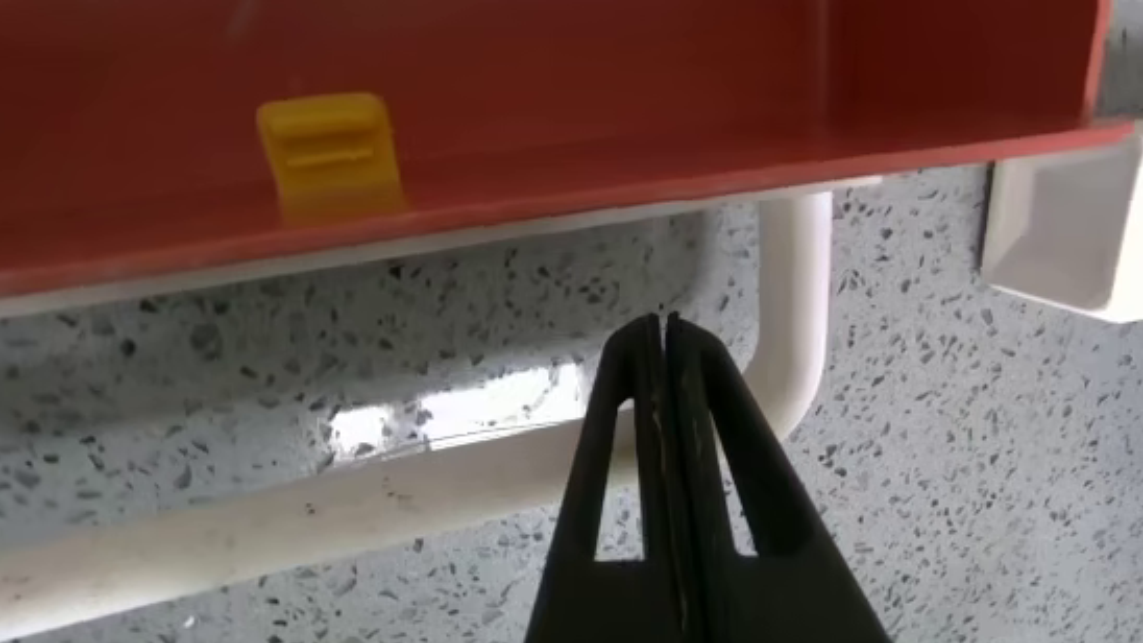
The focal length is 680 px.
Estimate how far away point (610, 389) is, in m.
0.114
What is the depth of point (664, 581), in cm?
8.0
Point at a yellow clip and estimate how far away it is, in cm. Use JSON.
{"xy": [326, 151], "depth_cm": 9.7}
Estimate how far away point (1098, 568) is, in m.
0.234
